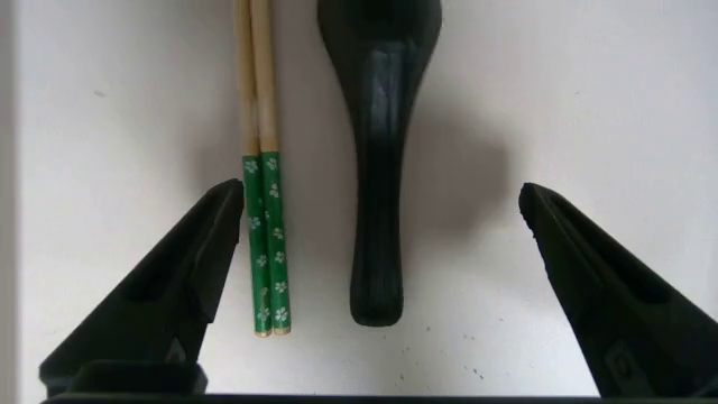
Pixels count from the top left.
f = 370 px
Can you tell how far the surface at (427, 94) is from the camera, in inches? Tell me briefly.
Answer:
The surface at (427, 94) appears at a camera distance of 6.5 in.
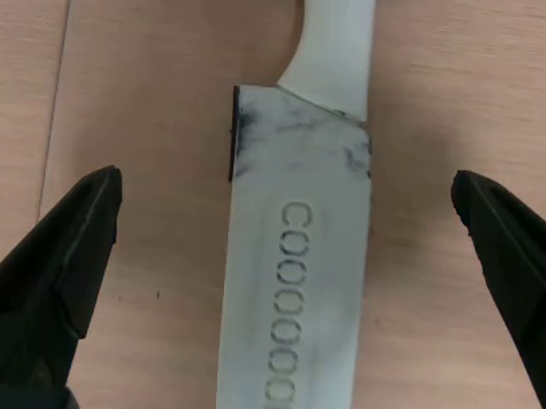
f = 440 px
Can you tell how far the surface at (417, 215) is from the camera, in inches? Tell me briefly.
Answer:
The surface at (417, 215) appears at a camera distance of 6.4 in.
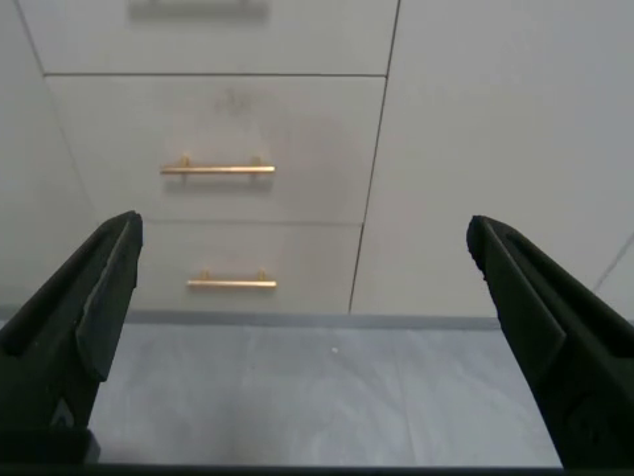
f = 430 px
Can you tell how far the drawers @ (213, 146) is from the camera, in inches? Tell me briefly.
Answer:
The drawers @ (213, 146) appears at a camera distance of 22.0 in.
